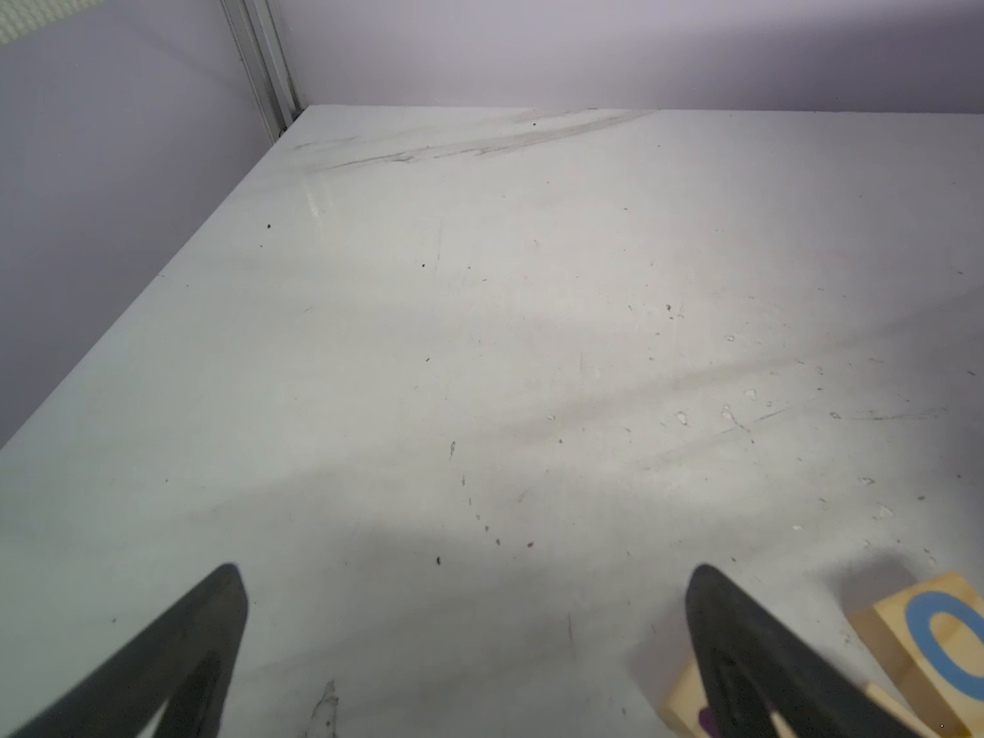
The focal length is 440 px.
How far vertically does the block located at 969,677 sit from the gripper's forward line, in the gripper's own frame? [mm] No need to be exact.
down 37 millimetres
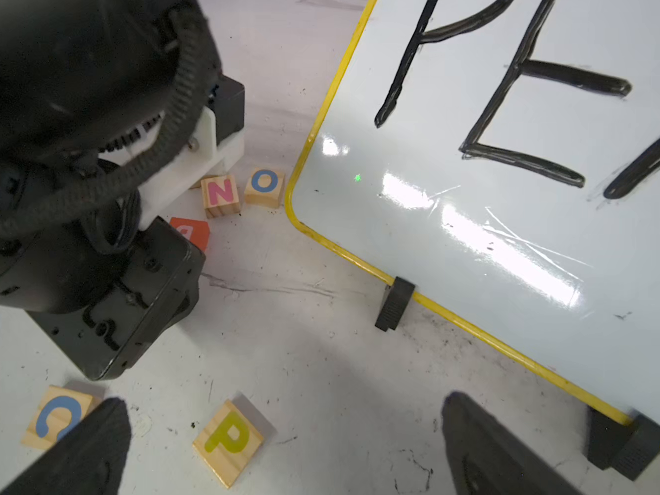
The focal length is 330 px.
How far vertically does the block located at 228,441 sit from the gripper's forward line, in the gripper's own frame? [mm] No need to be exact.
down 100 millimetres
